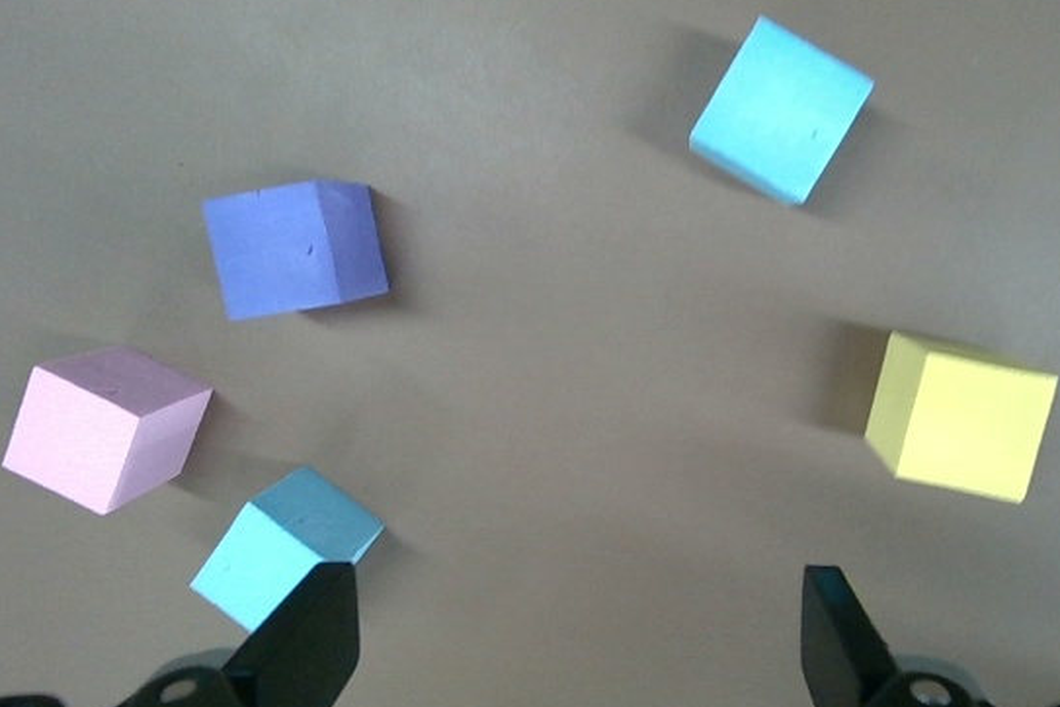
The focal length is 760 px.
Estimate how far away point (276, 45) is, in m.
0.41
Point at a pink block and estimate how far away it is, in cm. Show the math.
Location: (106, 426)
Edge pixels: (69, 498), (139, 352)
Apparent size = √((139 - 69)² + (498 - 352)²) = 162 px
True size ≈ 8.6 cm
Depth = focal length × true size / apparent size = 760 × 8.6 / 162 = 40.3 cm
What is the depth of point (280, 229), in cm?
36.2
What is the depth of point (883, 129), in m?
0.39
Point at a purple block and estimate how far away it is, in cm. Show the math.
Location: (295, 249)
Edge pixels: (214, 263), (377, 232)
Apparent size = √((377 - 214)² + (263 - 232)²) = 166 px
True size ≈ 8.1 cm
Depth = focal length × true size / apparent size = 760 × 8.1 / 166 = 37.1 cm
